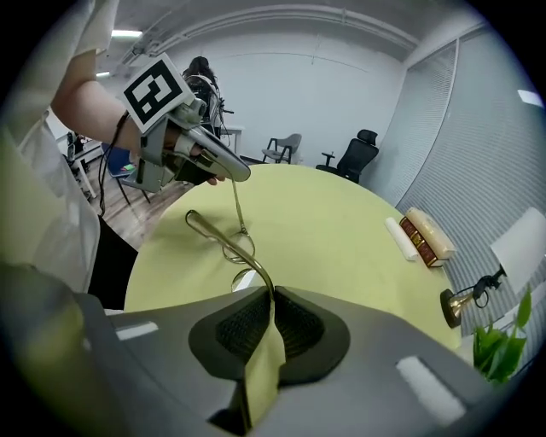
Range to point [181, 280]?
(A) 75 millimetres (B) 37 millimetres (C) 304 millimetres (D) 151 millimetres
(D)
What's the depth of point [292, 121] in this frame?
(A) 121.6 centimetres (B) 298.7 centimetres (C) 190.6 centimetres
(C)
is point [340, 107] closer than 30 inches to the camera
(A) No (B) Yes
(A)
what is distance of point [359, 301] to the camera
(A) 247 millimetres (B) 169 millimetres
(B)
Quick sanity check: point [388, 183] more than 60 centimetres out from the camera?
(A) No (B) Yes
(B)
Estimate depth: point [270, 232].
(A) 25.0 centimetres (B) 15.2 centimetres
(A)
